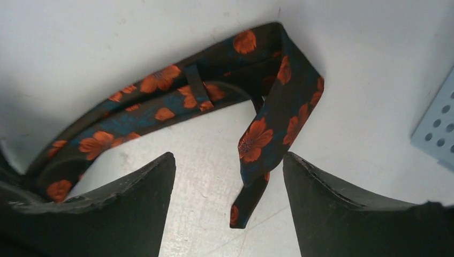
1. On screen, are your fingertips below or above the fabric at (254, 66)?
In the 2D image, the fingertips are below the fabric at (254, 66).
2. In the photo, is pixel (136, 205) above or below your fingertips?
Pixel (136, 205) appears below the fingertips in the photo.
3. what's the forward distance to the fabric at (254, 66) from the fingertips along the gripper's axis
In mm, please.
About 119mm.
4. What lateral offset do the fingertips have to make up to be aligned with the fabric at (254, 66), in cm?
2.7cm to the right, approximately.
